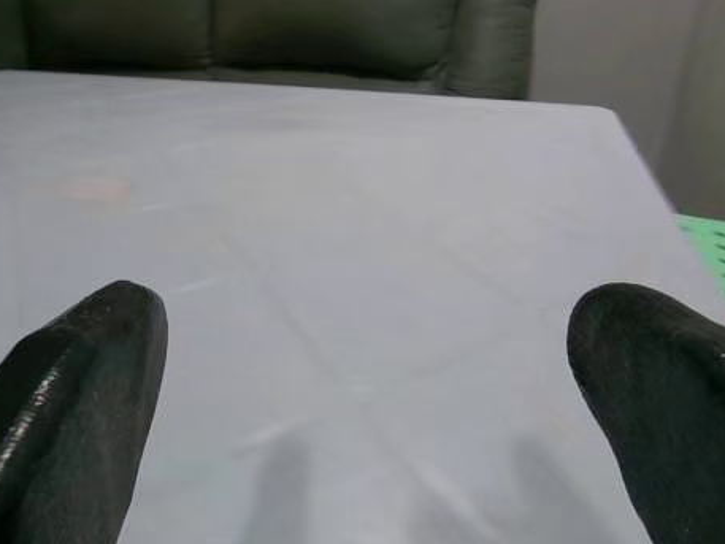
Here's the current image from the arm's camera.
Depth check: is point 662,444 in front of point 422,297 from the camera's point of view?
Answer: yes
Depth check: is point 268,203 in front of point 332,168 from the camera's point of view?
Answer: yes
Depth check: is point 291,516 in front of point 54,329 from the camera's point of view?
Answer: no
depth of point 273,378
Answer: Estimated at 24.9 centimetres.
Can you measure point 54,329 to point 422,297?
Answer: About 24.6 centimetres.
